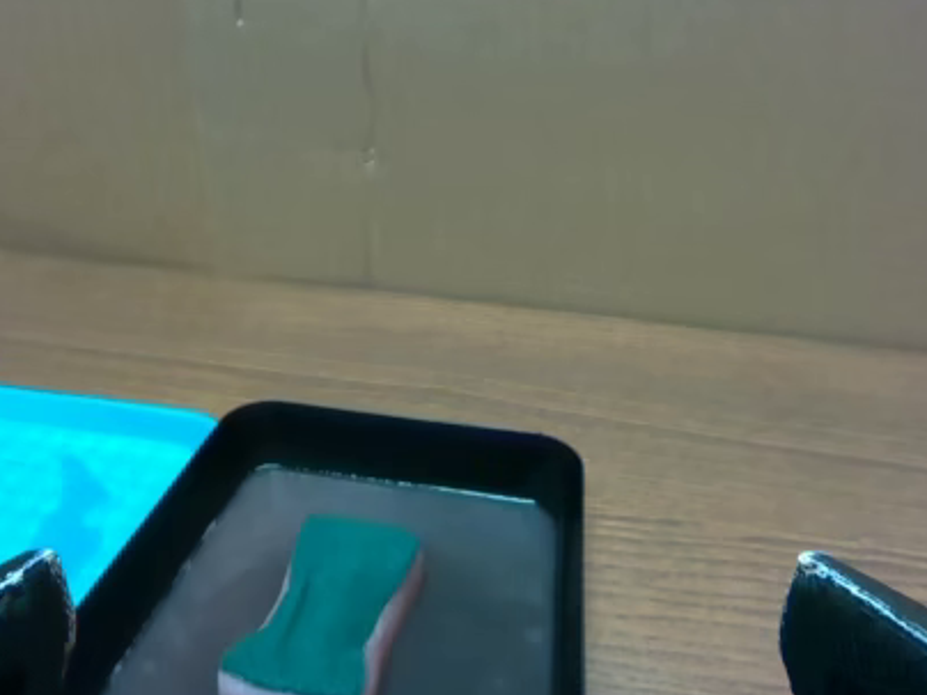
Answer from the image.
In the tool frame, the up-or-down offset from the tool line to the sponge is 15.0 cm down.
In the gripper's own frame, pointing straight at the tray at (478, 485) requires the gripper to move down.
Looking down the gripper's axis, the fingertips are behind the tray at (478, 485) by 25.1 cm.
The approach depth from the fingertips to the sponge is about 11.5 cm.
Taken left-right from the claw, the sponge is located 4.3 cm left.
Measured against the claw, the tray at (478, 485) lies right.
